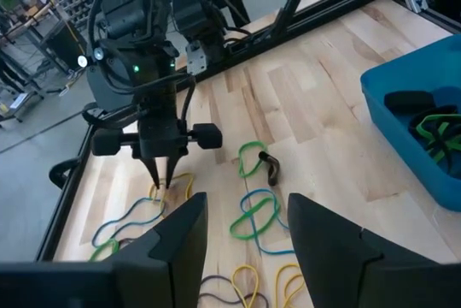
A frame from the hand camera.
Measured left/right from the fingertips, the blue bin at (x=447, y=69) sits 10.8 inches right.
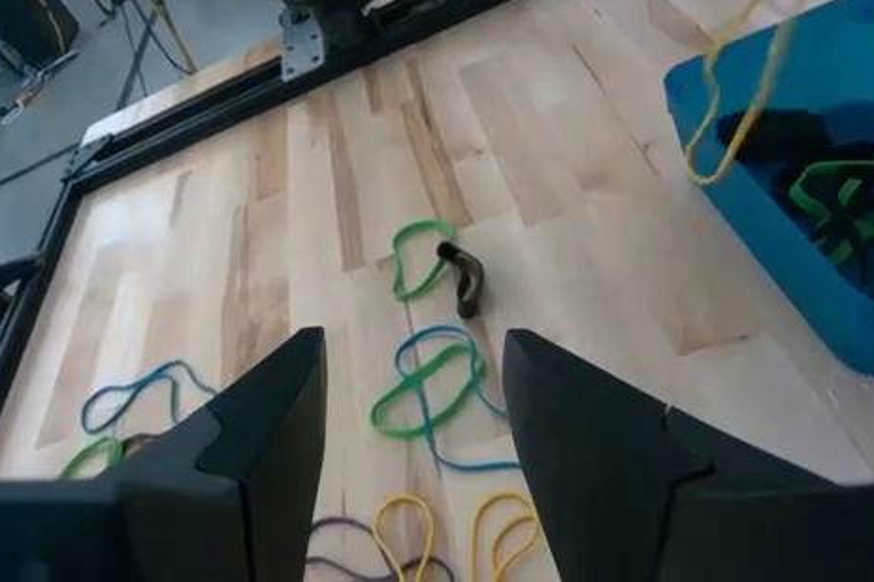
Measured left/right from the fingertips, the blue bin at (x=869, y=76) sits 11.1 inches right.
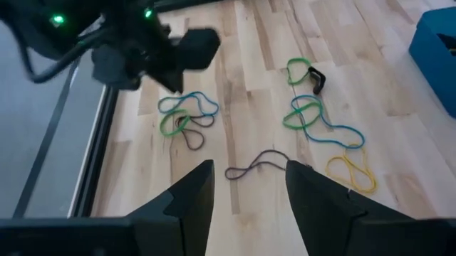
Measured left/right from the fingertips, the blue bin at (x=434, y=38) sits 12.0 inches right.
